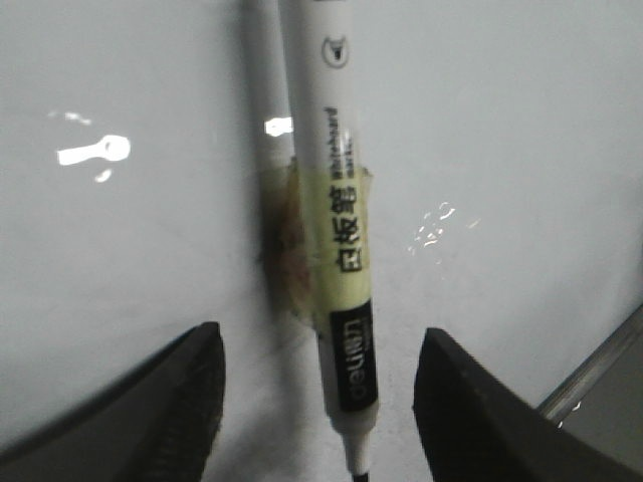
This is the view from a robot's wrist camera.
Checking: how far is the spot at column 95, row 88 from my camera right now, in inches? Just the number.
3.8
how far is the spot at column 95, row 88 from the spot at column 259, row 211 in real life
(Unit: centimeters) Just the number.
4.7
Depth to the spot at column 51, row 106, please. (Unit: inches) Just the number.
3.6
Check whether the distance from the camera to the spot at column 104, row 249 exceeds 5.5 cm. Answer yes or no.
yes
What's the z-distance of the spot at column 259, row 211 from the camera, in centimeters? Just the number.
12.6
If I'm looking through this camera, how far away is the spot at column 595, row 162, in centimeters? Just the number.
25.0
